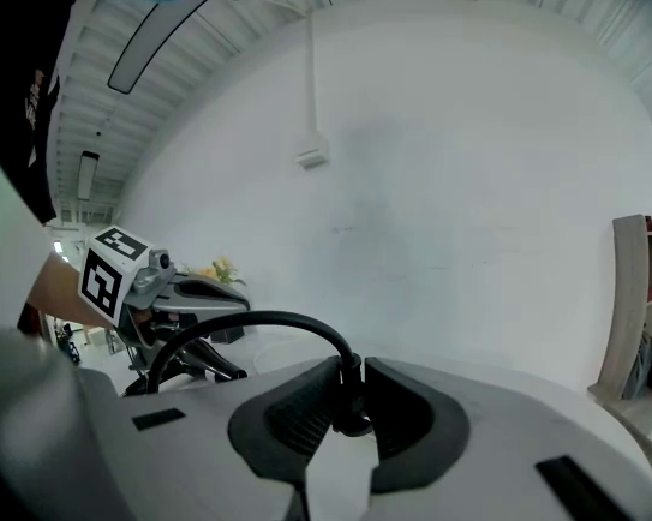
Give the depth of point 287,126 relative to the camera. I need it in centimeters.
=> 60.5 cm
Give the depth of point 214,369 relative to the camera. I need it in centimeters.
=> 30.6 cm
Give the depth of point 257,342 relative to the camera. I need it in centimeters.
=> 58.4 cm
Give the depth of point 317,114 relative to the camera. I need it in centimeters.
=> 55.2 cm
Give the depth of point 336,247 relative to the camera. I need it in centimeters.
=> 52.4 cm
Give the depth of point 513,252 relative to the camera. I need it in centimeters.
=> 32.2 cm
